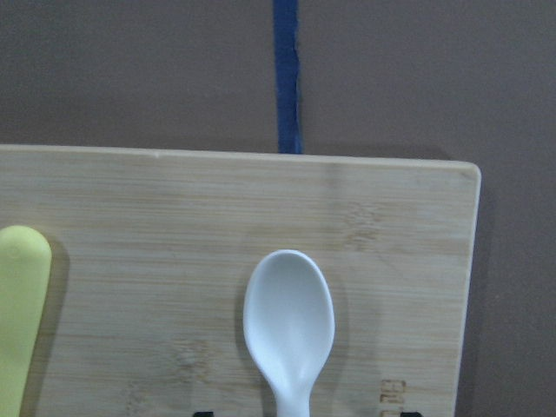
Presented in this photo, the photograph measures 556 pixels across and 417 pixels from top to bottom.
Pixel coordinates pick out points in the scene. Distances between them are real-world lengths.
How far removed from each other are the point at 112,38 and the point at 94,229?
0.247 ft

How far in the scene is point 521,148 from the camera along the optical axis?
0.161 metres

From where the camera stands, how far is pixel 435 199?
147 millimetres

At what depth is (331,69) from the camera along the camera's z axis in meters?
0.158

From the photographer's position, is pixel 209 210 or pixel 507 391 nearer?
pixel 209 210

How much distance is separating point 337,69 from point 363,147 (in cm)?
3.2

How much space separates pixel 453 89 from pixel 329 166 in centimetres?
6.0

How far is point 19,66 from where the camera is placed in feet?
0.529

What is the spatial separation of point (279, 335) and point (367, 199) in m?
0.060

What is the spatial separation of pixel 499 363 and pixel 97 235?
17.5 centimetres

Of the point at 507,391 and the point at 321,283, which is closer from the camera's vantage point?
the point at 321,283

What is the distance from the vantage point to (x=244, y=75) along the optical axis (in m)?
0.160

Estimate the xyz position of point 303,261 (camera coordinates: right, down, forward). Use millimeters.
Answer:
(9, 18, 145)

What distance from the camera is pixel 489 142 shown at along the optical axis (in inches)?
6.35

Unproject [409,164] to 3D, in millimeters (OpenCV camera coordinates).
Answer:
(47, -17, 146)

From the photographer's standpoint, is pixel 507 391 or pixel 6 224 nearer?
pixel 6 224

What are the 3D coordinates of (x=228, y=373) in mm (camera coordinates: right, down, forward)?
(-19, 64, 158)

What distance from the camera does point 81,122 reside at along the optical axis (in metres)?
0.164

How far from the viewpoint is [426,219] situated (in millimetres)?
148

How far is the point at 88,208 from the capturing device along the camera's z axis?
0.493 feet

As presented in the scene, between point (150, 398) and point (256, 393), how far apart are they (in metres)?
0.042
